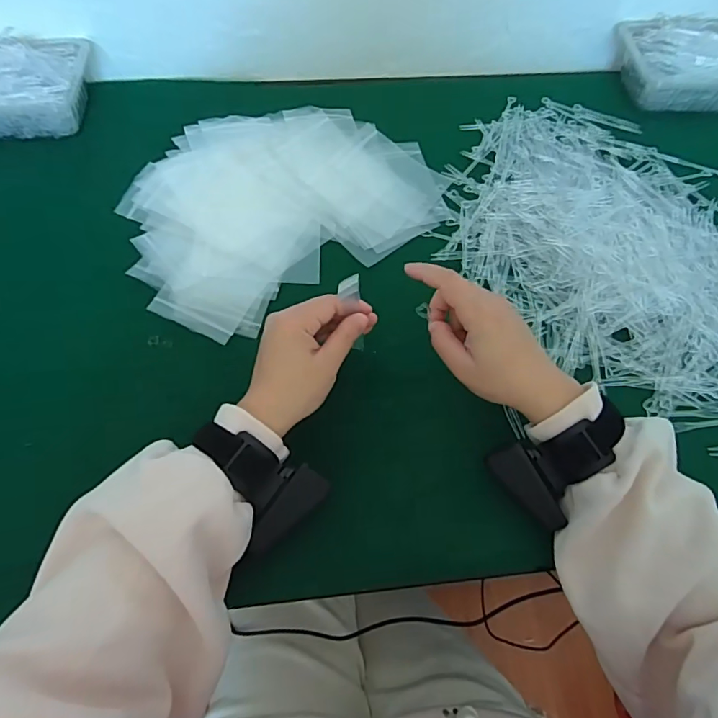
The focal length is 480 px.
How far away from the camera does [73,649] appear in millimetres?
284

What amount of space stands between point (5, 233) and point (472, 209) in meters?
0.588

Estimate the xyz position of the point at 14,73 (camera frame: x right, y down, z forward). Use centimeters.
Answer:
(-37.4, -31.0, 54.3)

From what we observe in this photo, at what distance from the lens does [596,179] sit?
0.505 metres

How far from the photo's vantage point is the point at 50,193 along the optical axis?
673 millimetres

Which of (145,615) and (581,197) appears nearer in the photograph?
(145,615)

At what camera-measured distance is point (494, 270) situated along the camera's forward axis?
48.6cm

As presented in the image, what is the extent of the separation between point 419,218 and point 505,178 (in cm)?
10.8

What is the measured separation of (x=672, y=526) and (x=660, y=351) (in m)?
0.188

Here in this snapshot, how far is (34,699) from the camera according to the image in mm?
270

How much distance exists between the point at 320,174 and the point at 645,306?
35.6 cm

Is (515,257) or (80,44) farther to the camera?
(80,44)

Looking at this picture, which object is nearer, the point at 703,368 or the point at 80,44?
the point at 703,368

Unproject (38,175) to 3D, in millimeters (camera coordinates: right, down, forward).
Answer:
(-424, -244, 661)

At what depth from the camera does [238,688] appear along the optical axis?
473 millimetres

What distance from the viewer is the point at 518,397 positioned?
355mm

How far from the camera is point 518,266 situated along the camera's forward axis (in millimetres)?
484

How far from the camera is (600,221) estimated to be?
475mm

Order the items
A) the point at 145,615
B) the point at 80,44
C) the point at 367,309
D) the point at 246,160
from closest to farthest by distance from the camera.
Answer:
the point at 145,615, the point at 367,309, the point at 246,160, the point at 80,44

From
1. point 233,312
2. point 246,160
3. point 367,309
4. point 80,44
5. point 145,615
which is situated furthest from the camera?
point 80,44

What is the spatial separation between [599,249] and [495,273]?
0.100 m

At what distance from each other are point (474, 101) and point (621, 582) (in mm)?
570

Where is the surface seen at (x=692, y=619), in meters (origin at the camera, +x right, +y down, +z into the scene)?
(0.221, 0.172, 0.307)
